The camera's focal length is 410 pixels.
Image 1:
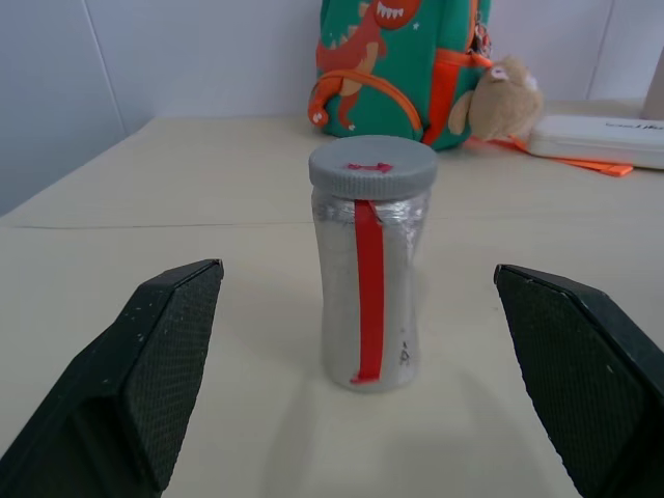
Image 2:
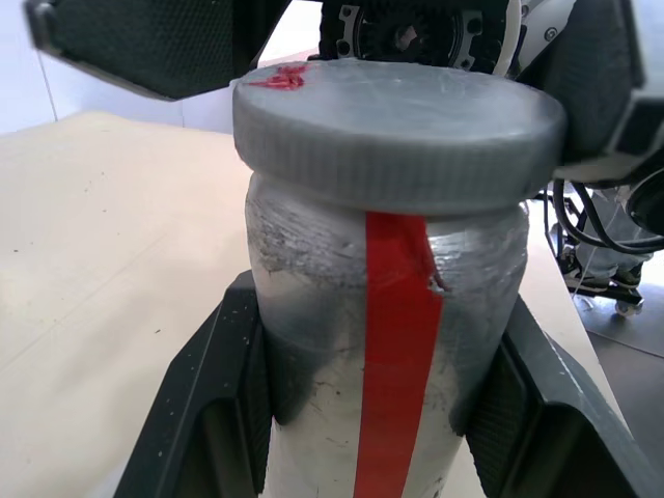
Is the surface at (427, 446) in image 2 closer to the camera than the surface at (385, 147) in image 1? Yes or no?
yes

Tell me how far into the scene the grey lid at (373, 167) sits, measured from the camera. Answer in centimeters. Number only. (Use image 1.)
14.3

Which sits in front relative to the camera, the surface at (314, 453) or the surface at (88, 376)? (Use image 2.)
surface at (314, 453)

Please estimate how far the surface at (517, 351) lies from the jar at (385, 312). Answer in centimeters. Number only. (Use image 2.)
2.4

